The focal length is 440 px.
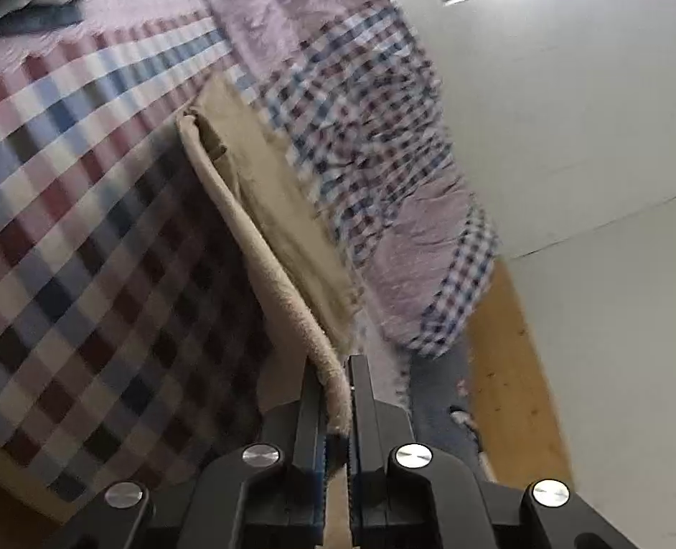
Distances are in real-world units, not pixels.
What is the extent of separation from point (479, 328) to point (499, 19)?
1.160 m

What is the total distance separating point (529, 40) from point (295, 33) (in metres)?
0.993

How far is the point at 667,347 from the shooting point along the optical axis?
4.105ft

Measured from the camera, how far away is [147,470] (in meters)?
0.309

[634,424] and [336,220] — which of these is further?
[634,424]

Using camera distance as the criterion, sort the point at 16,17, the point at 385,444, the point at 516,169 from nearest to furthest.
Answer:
the point at 385,444 < the point at 16,17 < the point at 516,169

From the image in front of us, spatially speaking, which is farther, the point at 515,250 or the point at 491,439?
the point at 515,250

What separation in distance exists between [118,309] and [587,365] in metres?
1.541

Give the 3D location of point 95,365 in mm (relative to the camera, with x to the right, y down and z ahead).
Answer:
(-178, 69, 289)

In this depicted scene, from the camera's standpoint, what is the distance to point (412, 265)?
1199mm

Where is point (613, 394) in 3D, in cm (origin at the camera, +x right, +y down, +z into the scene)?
(93.7, 41.5, 126.1)

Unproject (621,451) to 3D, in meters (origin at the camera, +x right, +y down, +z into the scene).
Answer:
(0.892, 0.566, 1.109)

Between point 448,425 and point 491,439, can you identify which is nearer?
point 448,425

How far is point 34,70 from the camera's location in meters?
0.256

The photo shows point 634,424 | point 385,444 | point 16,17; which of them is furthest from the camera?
point 634,424

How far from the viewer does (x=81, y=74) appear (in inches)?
12.01

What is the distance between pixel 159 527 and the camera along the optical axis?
61mm

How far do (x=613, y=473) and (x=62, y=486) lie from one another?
1410 mm

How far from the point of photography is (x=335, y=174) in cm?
99.7

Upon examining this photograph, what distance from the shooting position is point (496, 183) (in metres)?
1.716

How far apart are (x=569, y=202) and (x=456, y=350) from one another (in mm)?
898

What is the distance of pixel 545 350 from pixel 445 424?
0.644 meters

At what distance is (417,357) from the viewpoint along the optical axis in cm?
134.3
